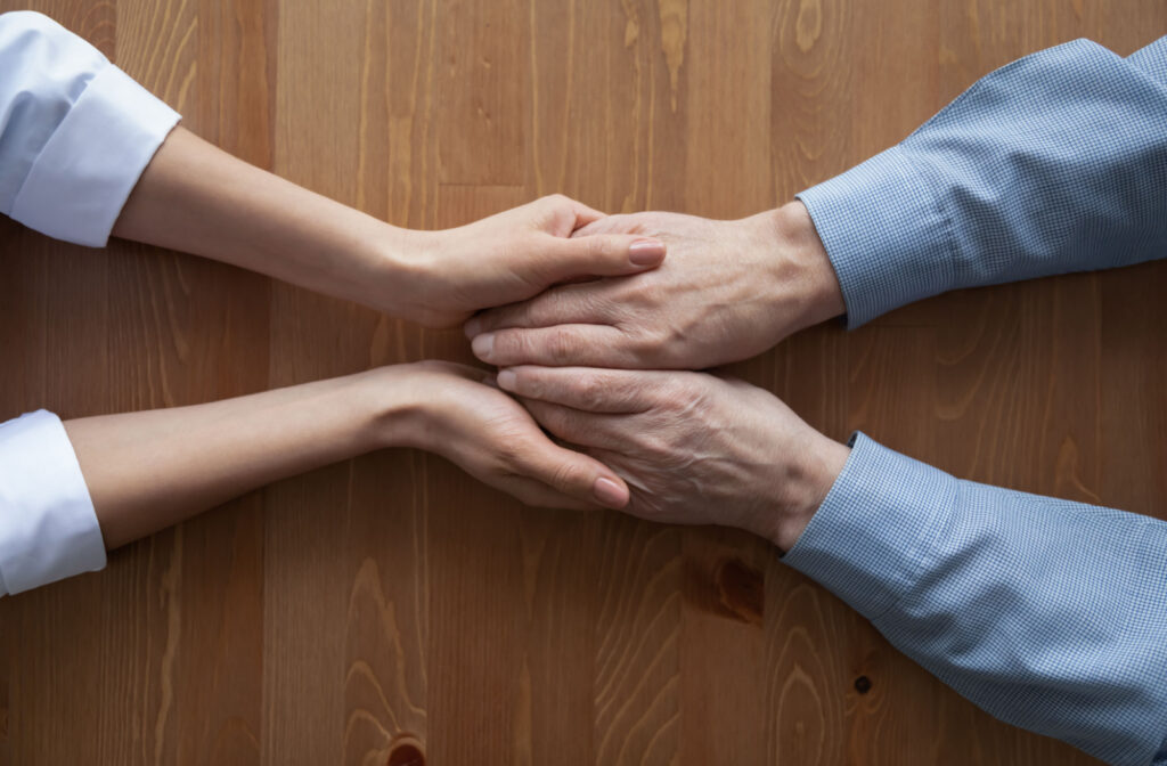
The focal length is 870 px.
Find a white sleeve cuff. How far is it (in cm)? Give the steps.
Pixel: (94, 160)
Edges: (45, 233), (143, 88)
Span in the image = sqrt((143 - 45)**2 + (233 - 88)**2) = 175 px
True span ~ 9.4 cm
Depth = focal length * true span / span in the image = 870 * 9.4 / 175 = 46.7 cm
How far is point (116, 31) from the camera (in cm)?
52.9
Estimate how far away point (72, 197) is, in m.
0.471
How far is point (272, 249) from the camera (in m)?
0.490
